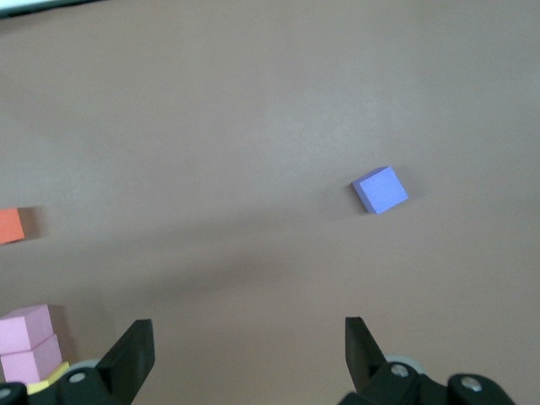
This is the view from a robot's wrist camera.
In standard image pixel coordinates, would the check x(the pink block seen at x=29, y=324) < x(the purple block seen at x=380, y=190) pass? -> yes
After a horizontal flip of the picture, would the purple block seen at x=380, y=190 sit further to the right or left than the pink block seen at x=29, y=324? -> left
